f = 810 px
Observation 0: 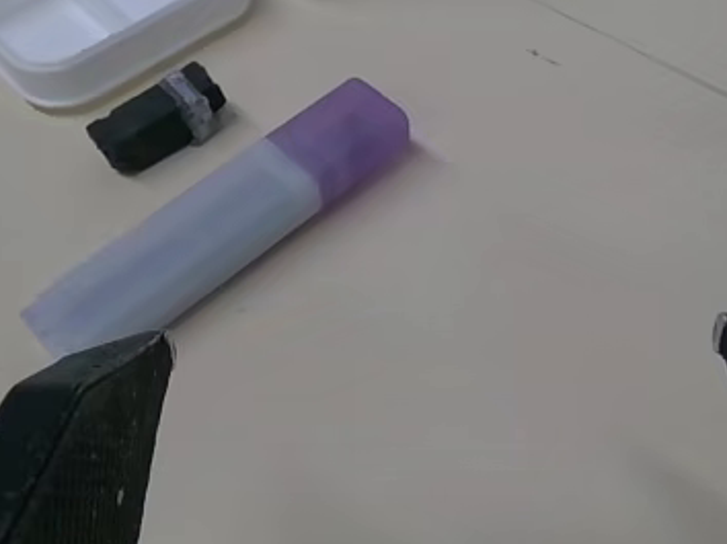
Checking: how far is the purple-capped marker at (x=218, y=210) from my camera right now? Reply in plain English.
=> Maybe 0.217 meters.
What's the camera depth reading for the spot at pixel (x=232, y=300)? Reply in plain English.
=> Somewhere near 0.216 meters.
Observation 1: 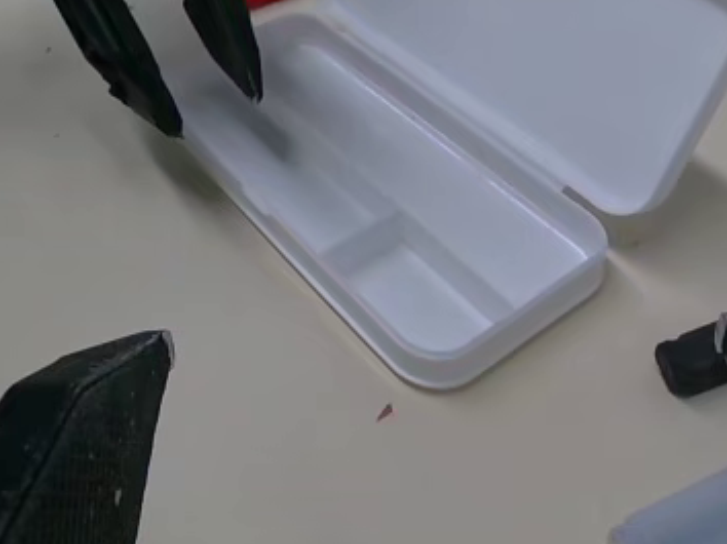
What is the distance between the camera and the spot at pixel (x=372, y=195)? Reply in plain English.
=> I'd say 0.312 meters.
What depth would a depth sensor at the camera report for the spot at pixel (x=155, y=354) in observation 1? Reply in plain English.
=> Looks like 0.098 meters.
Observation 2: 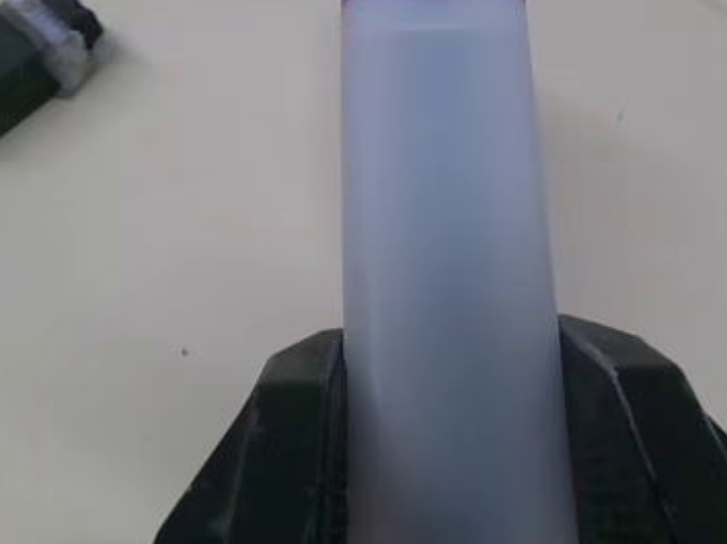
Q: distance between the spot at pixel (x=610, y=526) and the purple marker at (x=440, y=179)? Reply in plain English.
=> That's roughly 0.041 meters.
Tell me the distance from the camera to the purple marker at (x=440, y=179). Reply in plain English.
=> The purple marker at (x=440, y=179) sits about 0.091 meters away.
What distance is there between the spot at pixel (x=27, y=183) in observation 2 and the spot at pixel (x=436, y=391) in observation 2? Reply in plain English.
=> It comes to 0.120 meters.
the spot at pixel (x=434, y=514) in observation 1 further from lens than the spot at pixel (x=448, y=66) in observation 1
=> No.
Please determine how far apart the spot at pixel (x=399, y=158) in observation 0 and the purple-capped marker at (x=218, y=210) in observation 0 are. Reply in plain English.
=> Somewhere around 0.059 meters.
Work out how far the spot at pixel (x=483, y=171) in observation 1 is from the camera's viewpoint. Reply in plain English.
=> The depth is 0.314 meters.
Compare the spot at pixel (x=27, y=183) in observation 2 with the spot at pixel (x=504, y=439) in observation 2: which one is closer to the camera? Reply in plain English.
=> It's the spot at pixel (x=504, y=439) in observation 2.
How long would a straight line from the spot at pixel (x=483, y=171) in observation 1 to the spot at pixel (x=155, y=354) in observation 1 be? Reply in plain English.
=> The distance is about 0.233 meters.
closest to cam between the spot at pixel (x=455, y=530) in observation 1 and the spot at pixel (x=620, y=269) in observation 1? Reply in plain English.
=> It looks like the spot at pixel (x=455, y=530) in observation 1 is nearer.
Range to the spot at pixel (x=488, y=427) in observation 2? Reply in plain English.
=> I'd say 0.083 meters.
